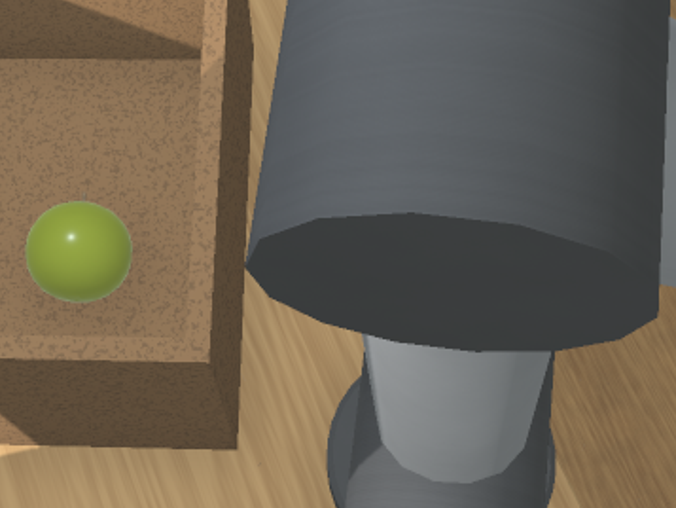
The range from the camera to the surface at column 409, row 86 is 0.32m.
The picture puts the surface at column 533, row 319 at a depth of 0.37m.
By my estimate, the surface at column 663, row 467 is 1.83m from the camera.
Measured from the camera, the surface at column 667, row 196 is 0.39m away.
